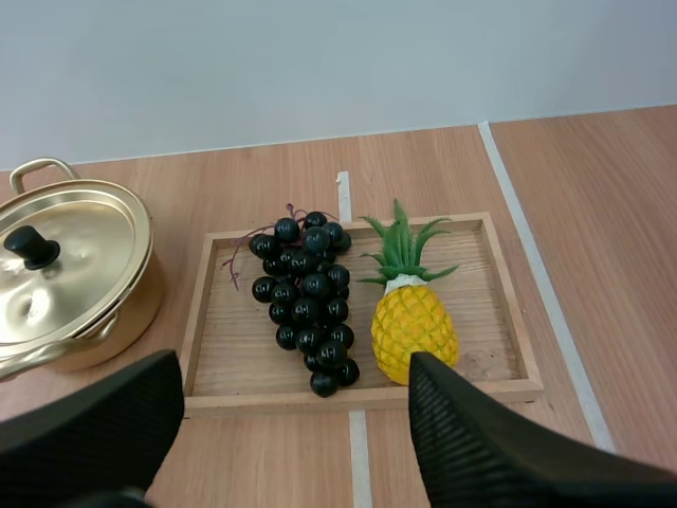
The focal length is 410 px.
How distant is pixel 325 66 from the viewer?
40.9 cm

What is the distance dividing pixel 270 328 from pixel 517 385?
0.629 feet

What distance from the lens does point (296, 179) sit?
1.473ft

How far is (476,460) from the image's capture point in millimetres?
71

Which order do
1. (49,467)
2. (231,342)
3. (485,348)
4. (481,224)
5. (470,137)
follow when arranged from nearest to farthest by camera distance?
(49,467), (485,348), (231,342), (481,224), (470,137)

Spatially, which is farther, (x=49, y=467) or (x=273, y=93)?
(x=273, y=93)

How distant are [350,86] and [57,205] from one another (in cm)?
30.1

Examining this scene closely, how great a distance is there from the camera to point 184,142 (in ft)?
1.579

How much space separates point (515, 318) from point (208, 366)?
0.241 meters

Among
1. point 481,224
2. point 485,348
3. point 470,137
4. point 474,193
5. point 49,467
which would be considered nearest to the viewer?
point 49,467

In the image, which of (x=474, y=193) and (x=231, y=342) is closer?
(x=231, y=342)

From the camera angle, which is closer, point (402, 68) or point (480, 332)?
point (480, 332)

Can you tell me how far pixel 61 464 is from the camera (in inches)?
2.70

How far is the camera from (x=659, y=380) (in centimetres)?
29.4

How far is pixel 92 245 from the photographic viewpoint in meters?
0.324

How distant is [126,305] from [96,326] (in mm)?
27

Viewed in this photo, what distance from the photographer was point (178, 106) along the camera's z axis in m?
0.440

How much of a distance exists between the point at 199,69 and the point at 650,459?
49.1 centimetres

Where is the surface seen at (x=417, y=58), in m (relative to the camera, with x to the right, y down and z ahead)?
(0.074, -0.199, 0.407)

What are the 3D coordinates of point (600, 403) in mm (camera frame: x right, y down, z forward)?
(183, 104, 289)

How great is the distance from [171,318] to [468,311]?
0.256 metres

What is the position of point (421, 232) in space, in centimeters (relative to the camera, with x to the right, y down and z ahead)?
(6.0, -2.0, 31.7)

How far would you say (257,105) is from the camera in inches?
17.48
